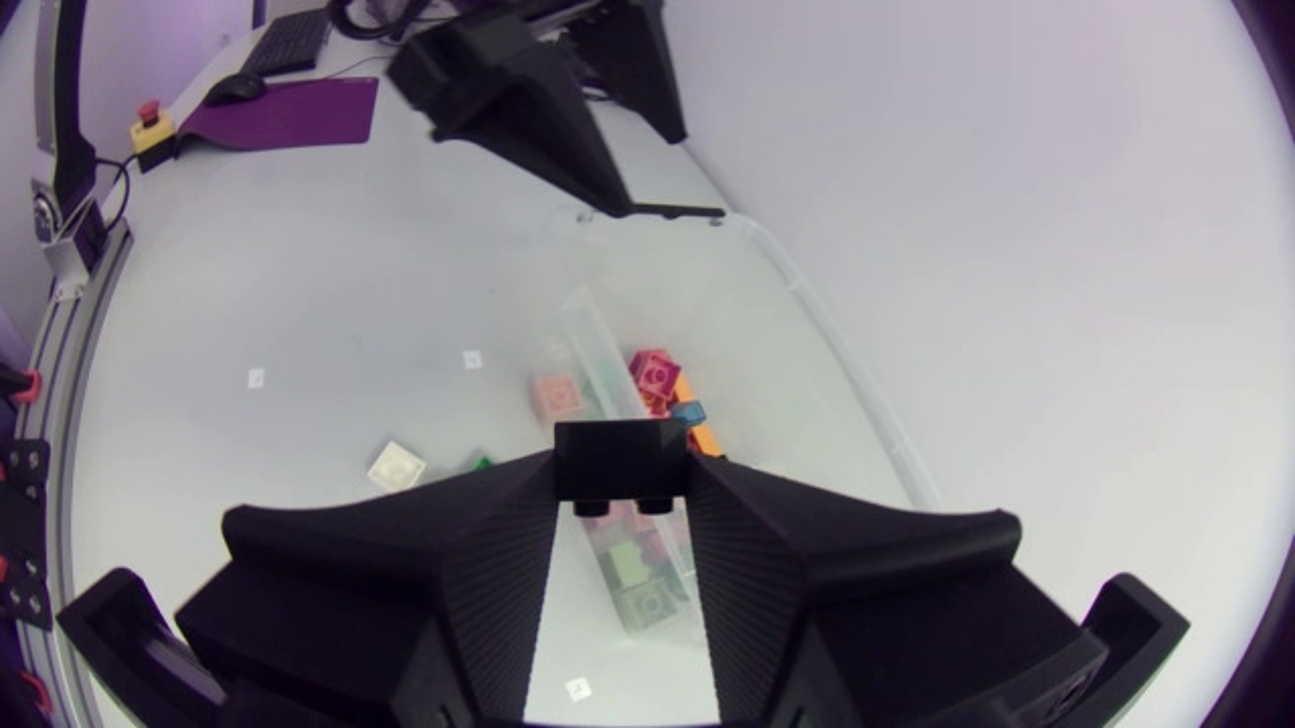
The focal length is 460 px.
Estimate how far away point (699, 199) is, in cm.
71.8
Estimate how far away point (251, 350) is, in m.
0.300
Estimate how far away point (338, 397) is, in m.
0.316
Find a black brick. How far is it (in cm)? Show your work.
Location: (616, 456)
Opposite edges: (622, 419), (625, 500)
Apparent size = sqrt((625 - 622)^2 + (500 - 419)^2) = 81 px
Real size ≈ 1.8 cm
Depth = focal length * real size / apparent size = 460 * 1.8 / 81 = 10.2 cm
